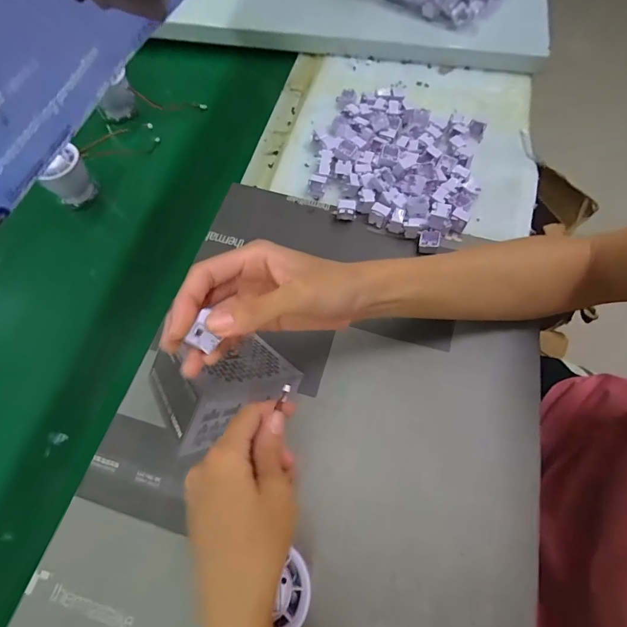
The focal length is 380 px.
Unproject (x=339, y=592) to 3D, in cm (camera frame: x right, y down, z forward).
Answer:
(1.9, 20.4, 27.4)

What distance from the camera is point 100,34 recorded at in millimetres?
186

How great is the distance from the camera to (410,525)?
30.4cm

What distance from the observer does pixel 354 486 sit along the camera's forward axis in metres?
0.318

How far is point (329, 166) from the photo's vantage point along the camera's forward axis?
45.0cm

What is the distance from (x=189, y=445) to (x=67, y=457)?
348mm

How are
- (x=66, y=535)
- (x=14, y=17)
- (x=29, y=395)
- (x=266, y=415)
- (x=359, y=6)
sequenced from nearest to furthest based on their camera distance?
(x=14, y=17) → (x=266, y=415) → (x=66, y=535) → (x=29, y=395) → (x=359, y=6)

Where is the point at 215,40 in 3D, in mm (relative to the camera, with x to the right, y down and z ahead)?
(-152, -421, 589)

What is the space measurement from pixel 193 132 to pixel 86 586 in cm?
65.5

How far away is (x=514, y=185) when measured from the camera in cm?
43.5

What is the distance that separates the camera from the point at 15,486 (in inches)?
19.64

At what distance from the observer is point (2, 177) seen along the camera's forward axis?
154mm

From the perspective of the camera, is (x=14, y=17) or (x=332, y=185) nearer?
(x=14, y=17)

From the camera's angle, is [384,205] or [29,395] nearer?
[384,205]

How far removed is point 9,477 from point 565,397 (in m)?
0.722

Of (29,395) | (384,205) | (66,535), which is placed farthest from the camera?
(29,395)

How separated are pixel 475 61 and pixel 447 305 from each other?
432 millimetres

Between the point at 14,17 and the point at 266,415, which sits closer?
the point at 14,17

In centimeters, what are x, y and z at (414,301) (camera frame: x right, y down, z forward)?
(7.9, -0.9, 29.8)

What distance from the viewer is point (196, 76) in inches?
23.59

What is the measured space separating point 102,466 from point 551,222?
838mm

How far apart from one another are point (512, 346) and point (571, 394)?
0.165m

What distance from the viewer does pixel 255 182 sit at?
1.613ft
